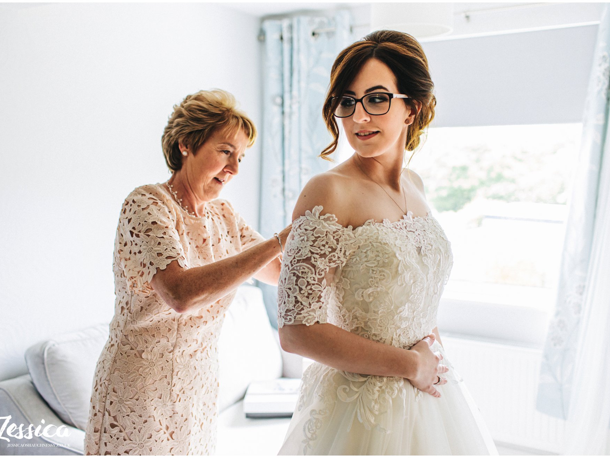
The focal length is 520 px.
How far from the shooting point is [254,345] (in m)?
2.93

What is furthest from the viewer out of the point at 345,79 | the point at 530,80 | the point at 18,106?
the point at 530,80

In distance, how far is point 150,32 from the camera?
2733 millimetres

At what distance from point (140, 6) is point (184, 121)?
1.48 metres

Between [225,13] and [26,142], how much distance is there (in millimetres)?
1643

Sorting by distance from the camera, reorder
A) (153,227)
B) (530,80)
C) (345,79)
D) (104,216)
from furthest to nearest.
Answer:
(530,80)
(104,216)
(153,227)
(345,79)

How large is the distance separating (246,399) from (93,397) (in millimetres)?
1249

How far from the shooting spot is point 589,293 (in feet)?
8.66

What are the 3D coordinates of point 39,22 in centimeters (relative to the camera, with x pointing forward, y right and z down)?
(214, -108, -84)

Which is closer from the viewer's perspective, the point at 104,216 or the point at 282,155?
the point at 104,216

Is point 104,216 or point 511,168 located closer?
point 104,216

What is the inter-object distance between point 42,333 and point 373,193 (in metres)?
1.74

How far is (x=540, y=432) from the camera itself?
281cm

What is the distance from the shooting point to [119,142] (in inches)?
101

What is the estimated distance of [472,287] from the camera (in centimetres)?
334

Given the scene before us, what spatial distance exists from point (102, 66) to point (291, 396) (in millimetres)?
1857

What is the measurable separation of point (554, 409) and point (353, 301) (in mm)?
2199

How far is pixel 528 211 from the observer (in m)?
3.19

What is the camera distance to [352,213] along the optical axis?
1.09 m

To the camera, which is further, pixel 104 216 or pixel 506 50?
pixel 506 50

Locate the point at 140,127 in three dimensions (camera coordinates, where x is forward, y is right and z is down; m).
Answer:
(2.69, -0.85, -0.52)

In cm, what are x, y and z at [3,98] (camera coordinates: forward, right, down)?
(202, -116, -50)

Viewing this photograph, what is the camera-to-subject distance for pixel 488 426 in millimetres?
2914
